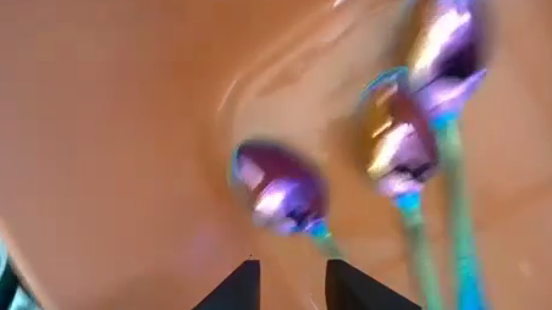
Q1. Where would you grab the handle seen at [407, 201], its left or right side, to pull it out toward the nearest side edge of the image?
A1. Right

Q2. If a sheet slid horizontally across the camera's lens and covered the handle seen at [407, 201] before the spoon seen at [280, 183], which side did it come in from, right or left?
A2. Right

